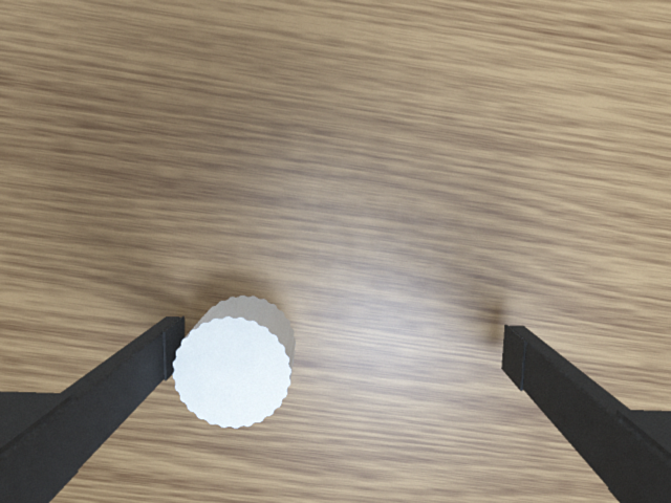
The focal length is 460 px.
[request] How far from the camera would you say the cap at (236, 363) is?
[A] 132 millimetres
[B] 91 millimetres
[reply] A
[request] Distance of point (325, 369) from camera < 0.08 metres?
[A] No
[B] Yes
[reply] A
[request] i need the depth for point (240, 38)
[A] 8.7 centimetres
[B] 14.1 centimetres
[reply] B
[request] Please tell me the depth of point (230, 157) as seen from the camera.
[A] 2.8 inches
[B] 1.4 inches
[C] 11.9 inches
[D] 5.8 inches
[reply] D
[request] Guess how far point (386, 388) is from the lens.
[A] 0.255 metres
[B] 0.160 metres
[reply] B
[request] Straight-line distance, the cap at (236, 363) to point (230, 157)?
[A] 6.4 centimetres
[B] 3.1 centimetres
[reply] A
